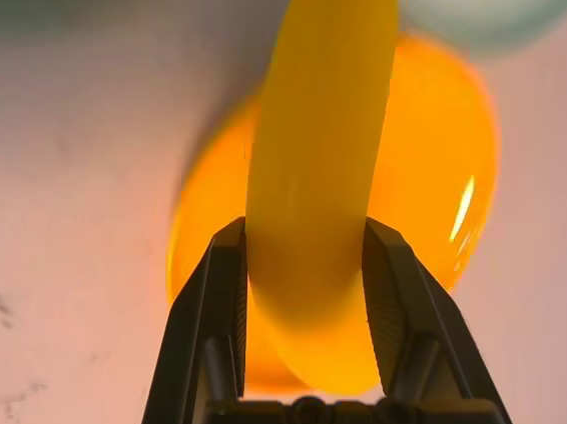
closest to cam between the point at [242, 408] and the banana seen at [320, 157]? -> It's the point at [242, 408].
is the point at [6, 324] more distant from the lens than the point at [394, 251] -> Yes.
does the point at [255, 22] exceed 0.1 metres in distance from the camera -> Yes.
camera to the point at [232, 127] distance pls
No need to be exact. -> 0.17 metres.
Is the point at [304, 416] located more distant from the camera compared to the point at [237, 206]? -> No.
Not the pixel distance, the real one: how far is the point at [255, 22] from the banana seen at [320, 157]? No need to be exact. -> Roughly 0.08 metres in a straight line.
